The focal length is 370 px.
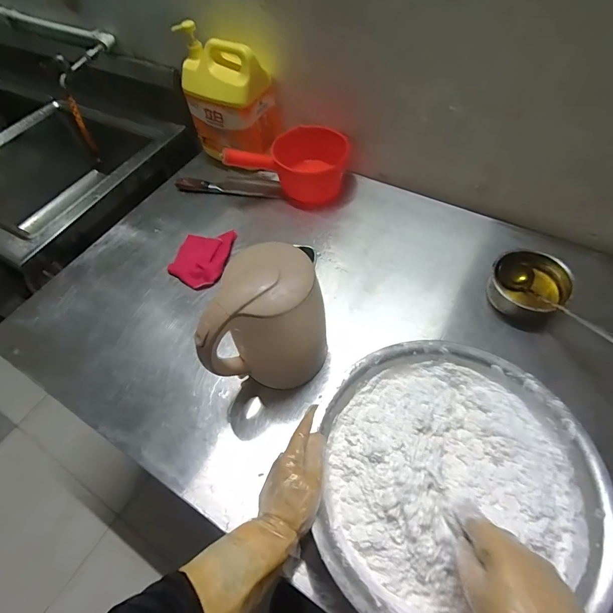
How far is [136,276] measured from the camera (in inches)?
32.11

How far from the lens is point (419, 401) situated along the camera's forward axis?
0.55m

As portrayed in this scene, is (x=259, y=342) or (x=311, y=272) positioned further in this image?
(x=259, y=342)

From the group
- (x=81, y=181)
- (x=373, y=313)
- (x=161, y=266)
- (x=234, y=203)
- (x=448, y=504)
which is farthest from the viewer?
(x=81, y=181)

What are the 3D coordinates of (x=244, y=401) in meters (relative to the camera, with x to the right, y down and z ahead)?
(-0.108, 0.165, 0.641)

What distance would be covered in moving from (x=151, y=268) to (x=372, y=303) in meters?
0.49

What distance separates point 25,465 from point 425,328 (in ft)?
5.07

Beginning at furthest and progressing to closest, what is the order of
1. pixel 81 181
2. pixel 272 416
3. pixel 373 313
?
pixel 81 181
pixel 373 313
pixel 272 416

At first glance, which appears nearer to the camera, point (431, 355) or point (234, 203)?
point (431, 355)

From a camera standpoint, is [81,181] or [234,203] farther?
[81,181]

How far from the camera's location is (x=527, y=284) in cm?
70.0

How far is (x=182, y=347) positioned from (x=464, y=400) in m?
0.50

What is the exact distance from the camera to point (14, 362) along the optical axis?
0.71 metres

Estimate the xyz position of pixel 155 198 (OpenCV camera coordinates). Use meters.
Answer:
(-0.382, -0.273, 0.929)

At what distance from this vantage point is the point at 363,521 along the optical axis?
47.3 centimetres

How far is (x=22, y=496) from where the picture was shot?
137.8 cm

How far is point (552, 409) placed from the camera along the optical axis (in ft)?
1.69

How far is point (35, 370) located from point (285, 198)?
2.128ft

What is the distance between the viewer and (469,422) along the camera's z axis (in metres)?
0.56

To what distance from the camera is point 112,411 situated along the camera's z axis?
0.66m

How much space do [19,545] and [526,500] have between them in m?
1.70

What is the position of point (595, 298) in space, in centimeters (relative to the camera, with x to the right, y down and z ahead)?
(60.1, -1.6, 76.7)

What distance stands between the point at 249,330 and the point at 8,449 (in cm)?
138.9
